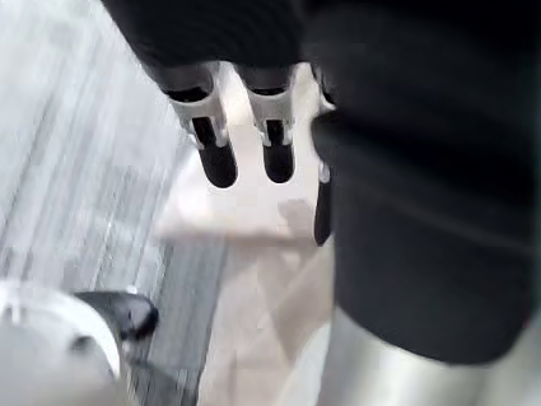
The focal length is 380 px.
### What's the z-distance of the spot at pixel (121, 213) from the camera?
The spot at pixel (121, 213) sits about 611 mm away.

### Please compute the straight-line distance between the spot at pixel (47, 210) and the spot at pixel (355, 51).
approx 653 mm

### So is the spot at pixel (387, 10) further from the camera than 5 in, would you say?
no

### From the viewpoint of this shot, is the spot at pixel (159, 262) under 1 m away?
yes

